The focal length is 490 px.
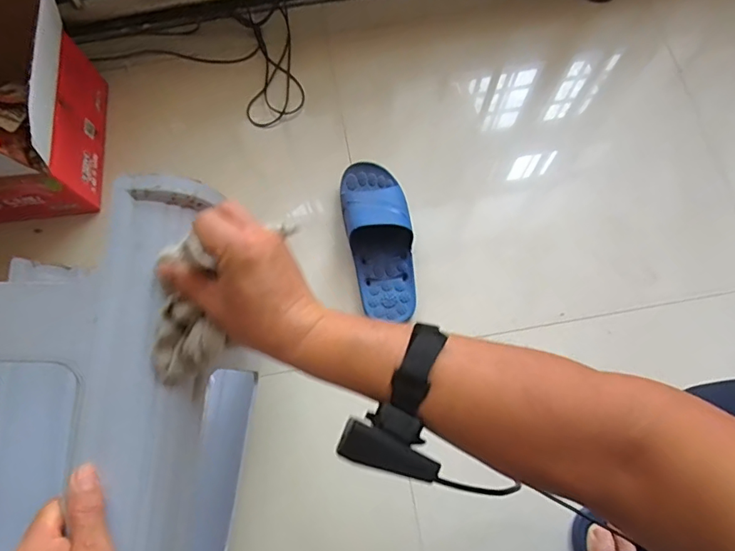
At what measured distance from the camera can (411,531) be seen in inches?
26.57

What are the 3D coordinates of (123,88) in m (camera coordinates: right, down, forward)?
(-0.472, -0.361, 0.955)

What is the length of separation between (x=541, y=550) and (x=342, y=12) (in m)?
0.99

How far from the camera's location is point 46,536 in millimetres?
366

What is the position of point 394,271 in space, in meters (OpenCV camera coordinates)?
(0.042, -0.006, 0.756)

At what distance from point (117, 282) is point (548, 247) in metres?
0.77

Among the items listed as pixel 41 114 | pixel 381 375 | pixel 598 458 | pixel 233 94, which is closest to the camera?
pixel 598 458

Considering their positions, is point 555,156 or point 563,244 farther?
point 555,156

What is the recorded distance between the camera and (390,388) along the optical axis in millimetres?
355

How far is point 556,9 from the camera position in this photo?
39.17 inches

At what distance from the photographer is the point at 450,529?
2.223ft

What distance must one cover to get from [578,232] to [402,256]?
0.37 meters

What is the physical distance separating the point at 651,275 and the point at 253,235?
68.2 cm

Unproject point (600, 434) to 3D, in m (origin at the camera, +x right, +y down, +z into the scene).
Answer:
(0.138, 0.094, 0.292)

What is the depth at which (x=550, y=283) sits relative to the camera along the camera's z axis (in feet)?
3.01

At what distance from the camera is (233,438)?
70.7cm

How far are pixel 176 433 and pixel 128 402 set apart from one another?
0.05 metres

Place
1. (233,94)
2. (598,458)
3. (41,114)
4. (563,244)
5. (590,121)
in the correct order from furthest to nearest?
(590,121)
(233,94)
(563,244)
(41,114)
(598,458)

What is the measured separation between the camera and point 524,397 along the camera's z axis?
319 mm

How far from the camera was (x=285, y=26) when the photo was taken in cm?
92.7

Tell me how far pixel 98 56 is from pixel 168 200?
2.155ft

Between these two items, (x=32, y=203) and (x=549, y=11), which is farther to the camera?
(x=549, y=11)

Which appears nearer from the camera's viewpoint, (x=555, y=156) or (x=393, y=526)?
(x=393, y=526)
